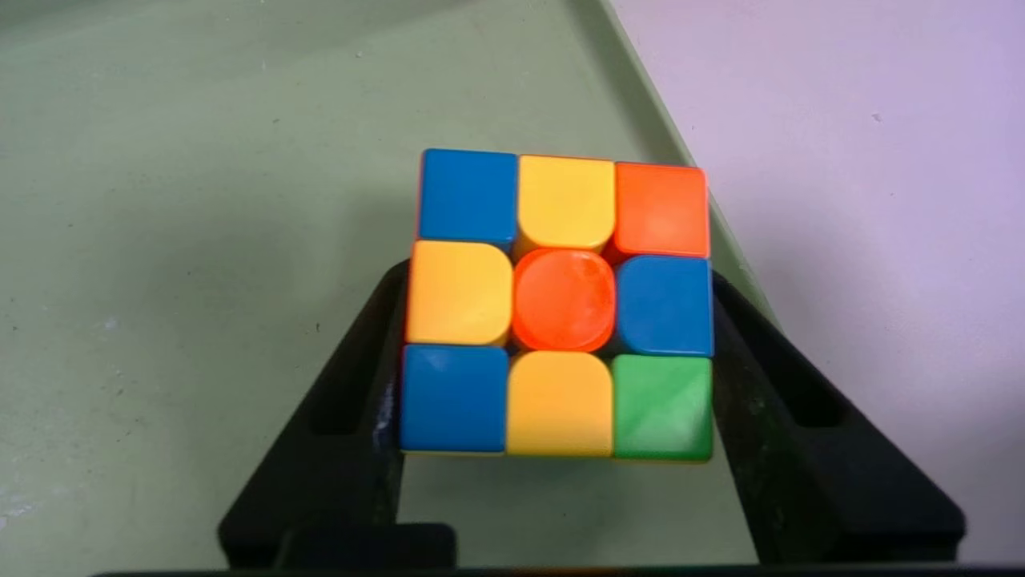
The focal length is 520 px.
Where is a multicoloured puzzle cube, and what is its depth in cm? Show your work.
Position in the image: (560, 304)
Opposite edges: (408, 299), (711, 314)
Apparent size = sqrt((711 - 408)^2 + (314 - 299)^2) = 303 px
Physical size ≈ 5.9 cm
Distance = focal length * physical size / apparent size = 520 * 5.9 / 303 = 10.1 cm
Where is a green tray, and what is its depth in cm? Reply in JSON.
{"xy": [161, 241], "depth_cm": 14.4}
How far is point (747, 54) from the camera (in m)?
0.177
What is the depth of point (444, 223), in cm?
10.2
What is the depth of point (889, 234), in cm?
16.7
